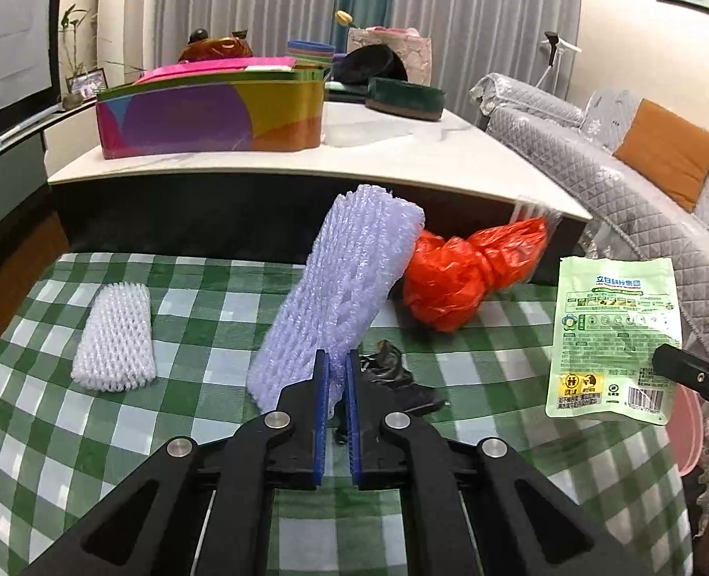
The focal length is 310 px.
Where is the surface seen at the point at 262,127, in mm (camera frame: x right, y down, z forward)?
(-78, -138, 237)

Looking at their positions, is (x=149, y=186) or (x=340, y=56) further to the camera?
(x=340, y=56)

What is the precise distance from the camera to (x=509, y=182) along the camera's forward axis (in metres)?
0.284

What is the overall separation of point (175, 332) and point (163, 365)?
0.032 metres

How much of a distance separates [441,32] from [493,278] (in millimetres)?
2073

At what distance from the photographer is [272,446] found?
0.071 m

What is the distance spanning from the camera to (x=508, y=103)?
1.284 metres

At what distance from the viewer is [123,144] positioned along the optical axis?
0.227 metres

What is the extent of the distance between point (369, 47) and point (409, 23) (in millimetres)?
1479

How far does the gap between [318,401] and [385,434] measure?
23 millimetres

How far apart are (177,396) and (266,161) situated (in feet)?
0.634

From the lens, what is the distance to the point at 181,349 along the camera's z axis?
0.684 ft

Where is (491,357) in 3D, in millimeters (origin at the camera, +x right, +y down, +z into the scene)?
(116, 59, 244)

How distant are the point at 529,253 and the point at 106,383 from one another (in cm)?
33.1

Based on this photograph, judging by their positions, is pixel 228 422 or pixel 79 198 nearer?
pixel 228 422

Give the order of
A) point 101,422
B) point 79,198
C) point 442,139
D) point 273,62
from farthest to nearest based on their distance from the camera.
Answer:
point 442,139, point 273,62, point 79,198, point 101,422

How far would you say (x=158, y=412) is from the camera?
16.7 cm

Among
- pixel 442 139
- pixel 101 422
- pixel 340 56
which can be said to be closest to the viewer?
pixel 101 422

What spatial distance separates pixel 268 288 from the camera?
0.882ft

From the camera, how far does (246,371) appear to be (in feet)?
0.675

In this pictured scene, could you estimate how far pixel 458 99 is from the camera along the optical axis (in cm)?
177.2

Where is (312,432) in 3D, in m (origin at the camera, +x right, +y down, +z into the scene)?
(-0.011, 0.038, 0.077)

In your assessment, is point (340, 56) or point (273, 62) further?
point (340, 56)
